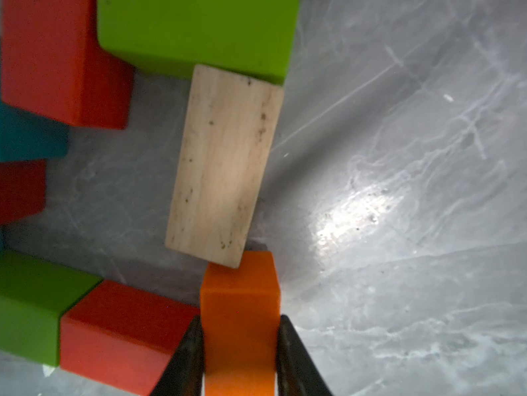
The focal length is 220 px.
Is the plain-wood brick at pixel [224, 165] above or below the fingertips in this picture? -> Above
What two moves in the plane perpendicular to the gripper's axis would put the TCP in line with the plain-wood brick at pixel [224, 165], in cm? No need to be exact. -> Left: 1 cm and up: 6 cm
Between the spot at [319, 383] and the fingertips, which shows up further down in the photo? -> The spot at [319, 383]
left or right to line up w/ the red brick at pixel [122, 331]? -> Left
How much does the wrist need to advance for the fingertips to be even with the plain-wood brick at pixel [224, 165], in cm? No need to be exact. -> Roughly 1 cm
